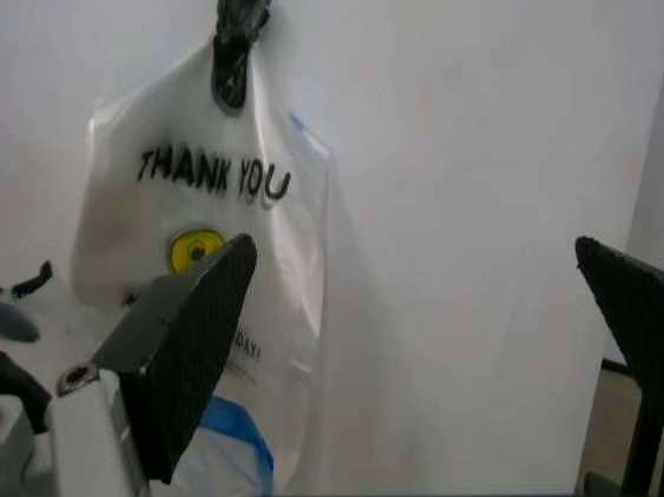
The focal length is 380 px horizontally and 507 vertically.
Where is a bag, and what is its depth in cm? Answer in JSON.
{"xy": [192, 167], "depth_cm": 47.3}
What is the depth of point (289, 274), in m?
0.39
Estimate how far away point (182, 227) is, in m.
0.47
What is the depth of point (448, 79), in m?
0.46
